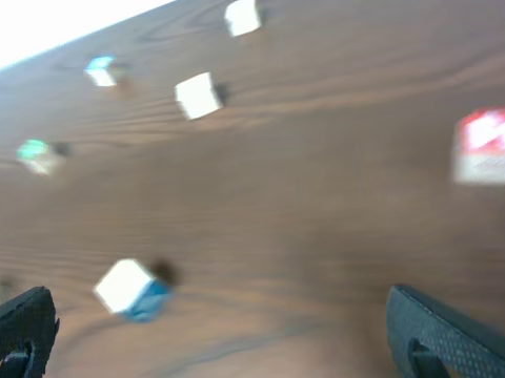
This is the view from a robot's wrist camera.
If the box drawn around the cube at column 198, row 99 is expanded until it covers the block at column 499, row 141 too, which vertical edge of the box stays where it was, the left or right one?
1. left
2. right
1
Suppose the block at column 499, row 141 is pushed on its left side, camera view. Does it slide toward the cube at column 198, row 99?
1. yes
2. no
2
